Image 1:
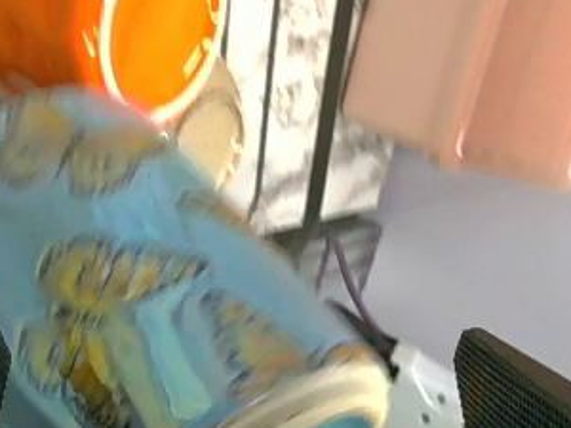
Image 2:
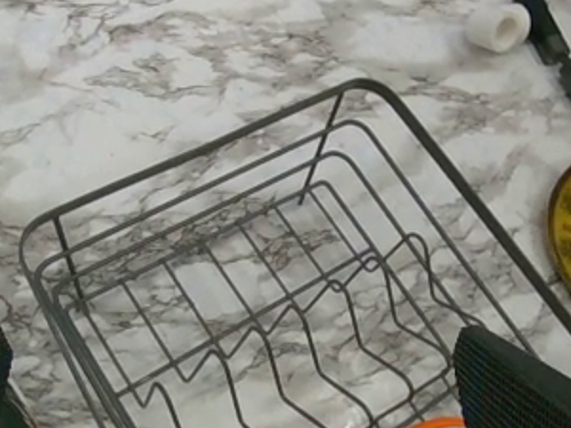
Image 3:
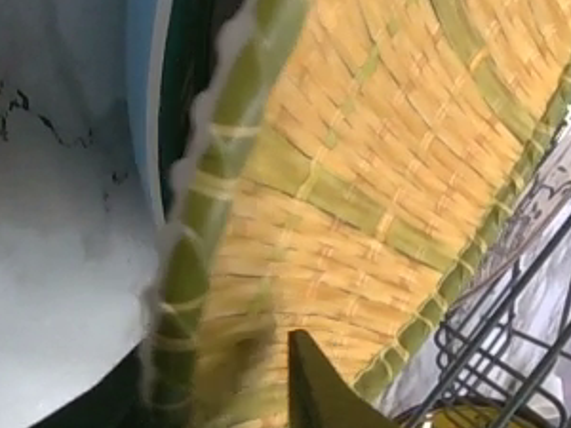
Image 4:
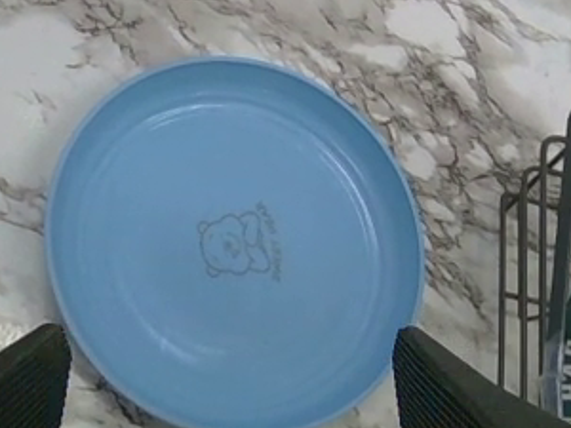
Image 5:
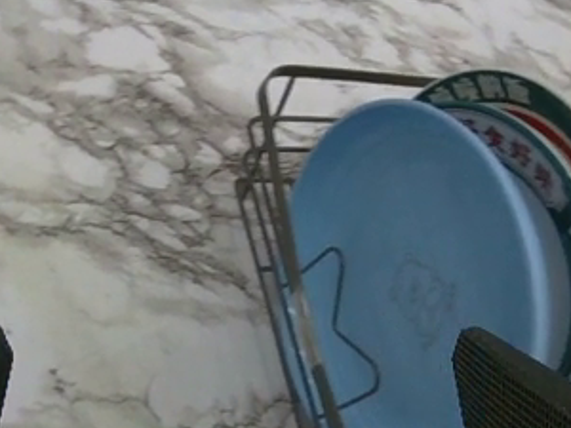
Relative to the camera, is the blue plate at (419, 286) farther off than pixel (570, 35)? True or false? false
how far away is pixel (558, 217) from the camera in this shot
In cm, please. Approximately 32.8 cm.
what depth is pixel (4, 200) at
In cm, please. The camera is 42.3 cm from pixel (4, 200).
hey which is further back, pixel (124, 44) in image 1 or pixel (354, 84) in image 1 Looks like pixel (354, 84) in image 1.
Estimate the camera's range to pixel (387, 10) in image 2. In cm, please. Roughly 67.1 cm.
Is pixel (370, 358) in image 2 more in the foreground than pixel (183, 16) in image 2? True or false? true
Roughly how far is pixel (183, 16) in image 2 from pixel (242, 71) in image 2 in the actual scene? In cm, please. Around 6.8 cm.
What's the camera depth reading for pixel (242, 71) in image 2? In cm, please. 59.6 cm, roughly.
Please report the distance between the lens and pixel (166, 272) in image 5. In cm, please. 44.9 cm.
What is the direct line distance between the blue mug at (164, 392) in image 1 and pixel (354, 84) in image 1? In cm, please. About 54.4 cm apart.
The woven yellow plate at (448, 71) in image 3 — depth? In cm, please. Around 17.2 cm.
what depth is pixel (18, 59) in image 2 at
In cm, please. Somewhere near 54.4 cm.
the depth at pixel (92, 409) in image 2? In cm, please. 43.9 cm.
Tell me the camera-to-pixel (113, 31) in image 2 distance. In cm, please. Approximately 58.0 cm.
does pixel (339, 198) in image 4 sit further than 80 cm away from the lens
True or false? false
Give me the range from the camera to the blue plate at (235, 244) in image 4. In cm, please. About 39.4 cm.
